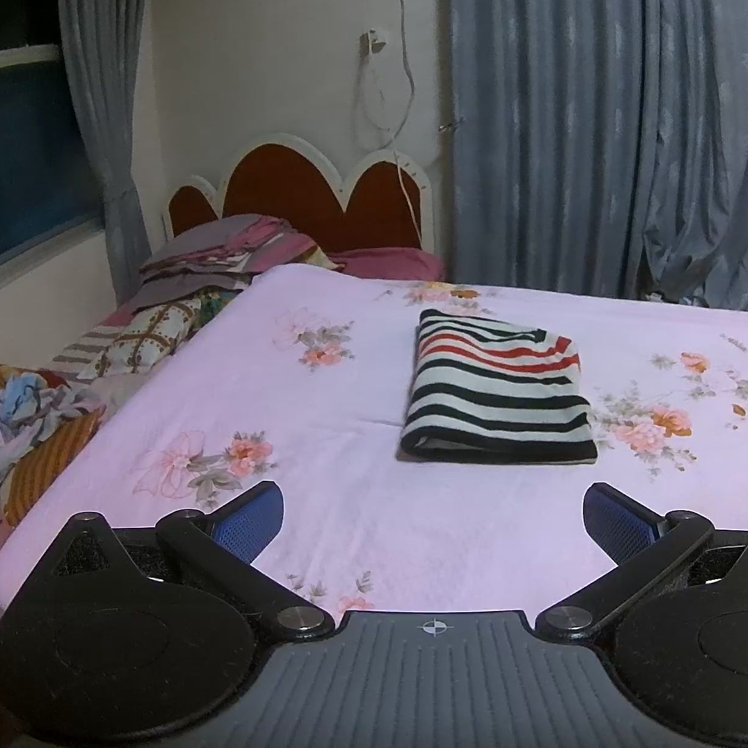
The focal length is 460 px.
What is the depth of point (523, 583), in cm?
40.9
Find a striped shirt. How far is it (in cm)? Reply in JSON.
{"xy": [496, 396], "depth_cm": 56.7}
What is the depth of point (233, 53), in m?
1.60
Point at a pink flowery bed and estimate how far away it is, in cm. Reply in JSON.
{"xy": [325, 504], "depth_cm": 50.2}
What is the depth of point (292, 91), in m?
1.68
